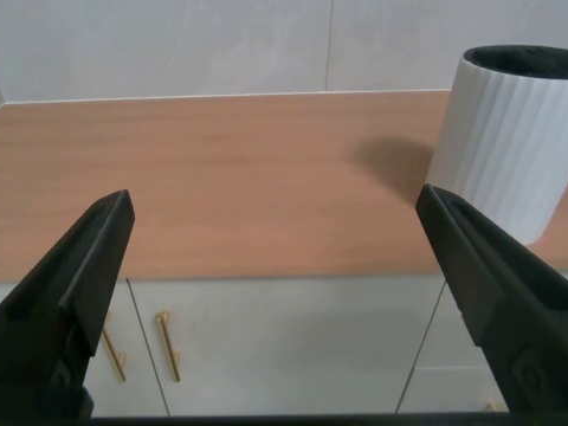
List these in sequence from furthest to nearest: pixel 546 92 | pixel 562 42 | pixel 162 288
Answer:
pixel 562 42 > pixel 162 288 > pixel 546 92

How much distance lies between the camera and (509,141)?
0.408 meters

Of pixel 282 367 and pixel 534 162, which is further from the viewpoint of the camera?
pixel 282 367

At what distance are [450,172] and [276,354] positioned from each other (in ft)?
1.106

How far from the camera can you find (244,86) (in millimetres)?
912

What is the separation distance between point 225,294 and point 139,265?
0.108 metres

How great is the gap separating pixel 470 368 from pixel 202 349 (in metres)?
0.416

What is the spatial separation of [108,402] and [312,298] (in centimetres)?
42.0

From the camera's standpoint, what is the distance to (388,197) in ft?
1.844

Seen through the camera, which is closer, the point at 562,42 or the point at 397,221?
the point at 397,221

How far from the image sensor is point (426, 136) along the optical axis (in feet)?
2.431

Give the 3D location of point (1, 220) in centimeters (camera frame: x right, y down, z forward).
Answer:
(-38.7, 1.0, 49.1)

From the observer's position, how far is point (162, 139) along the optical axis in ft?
2.352

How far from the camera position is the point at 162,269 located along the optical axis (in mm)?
428

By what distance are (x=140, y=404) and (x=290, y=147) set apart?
1.693 ft

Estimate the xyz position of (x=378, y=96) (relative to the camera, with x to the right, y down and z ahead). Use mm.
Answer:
(216, -272, 925)

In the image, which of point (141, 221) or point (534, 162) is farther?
point (141, 221)

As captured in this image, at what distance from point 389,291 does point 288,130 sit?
15.46 inches

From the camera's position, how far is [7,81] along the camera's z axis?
0.842 m

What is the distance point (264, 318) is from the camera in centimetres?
50.0

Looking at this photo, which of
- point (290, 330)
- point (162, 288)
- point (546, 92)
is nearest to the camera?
point (546, 92)

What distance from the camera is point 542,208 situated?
45.1 cm

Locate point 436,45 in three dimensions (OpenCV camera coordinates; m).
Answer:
(0.341, -0.379, 0.907)
